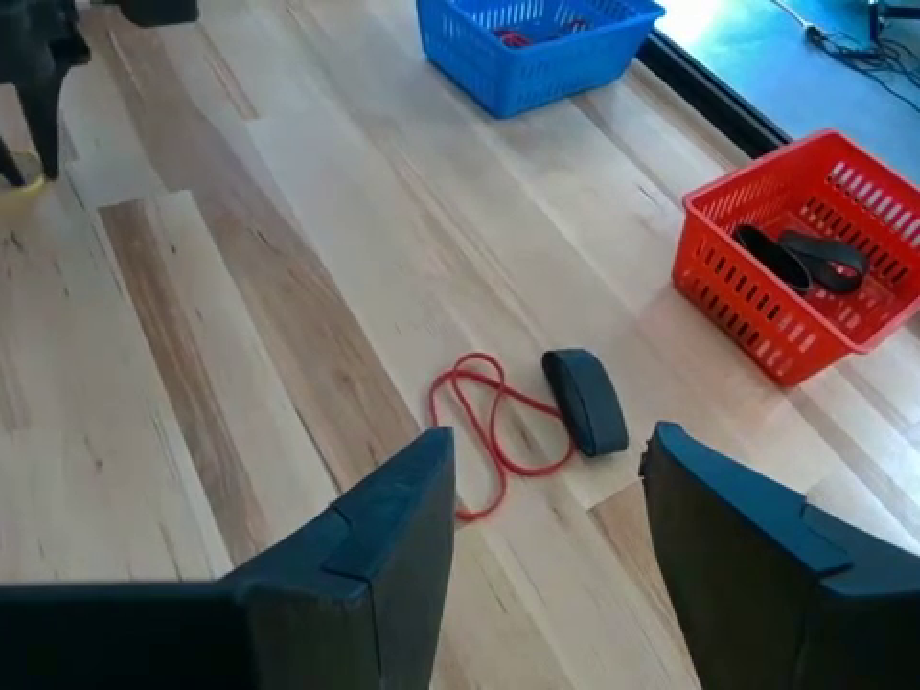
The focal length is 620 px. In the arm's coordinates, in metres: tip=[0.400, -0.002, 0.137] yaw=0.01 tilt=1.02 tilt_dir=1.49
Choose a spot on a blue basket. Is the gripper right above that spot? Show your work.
Blue basket: at (583, 35)
Spot straight below the gripper: (464, 640)
Error right in the image ≈ 0.055 m
Error up in the image ≈ 0.346 m
Image right, in the arm's axes = (cos(yaw), sin(yaw)) = (cos(0.01), sin(0.01)) = (1.000, 0.010)
Image up, in the arm's axes = (-sin(yaw), cos(yaw)) = (-0.010, 1.000)
Move = error right × image right + error up × image up = 0.055 × (1.000, 0.010) + 0.346 × (-0.010, 1.000) = (0.052, 0.347) m
Target = tip + move = (0.400, -0.002) + (0.052, 0.347) = (0.452, 0.345) m
Distance to move = √(0.052² + 0.347²) = 0.351 m
Lined up (within 0.02 m)? 0.351 ≥ 0.02, so no
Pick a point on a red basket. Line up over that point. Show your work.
Red basket: at (817, 190)
Spot straight below the gripper: (464, 640)
Error right in the image ≈ 0.214 m
Error up in the image ≈ 0.268 m
Image right, in the arm's axes = (cos(yaw), sin(yaw)) = (cos(0.01), sin(0.01)) = (1.000, 0.010)
Image up, in the arm's axes = (-sin(yaw), cos(yaw)) = (-0.010, 1.000)
Move = error right × image right + error up × image up = 0.214 × (1.000, 0.010) + 0.268 × (-0.010, 1.000) = (0.211, 0.270) m
Target = tip + move = (0.400, -0.002) + (0.211, 0.270) = (0.611, 0.268) m
Distance to move = √(0.211² + 0.270²) = 0.343 m
Lined up to begin with (within 0.02 m)? 0.343 ≥ 0.02, so no
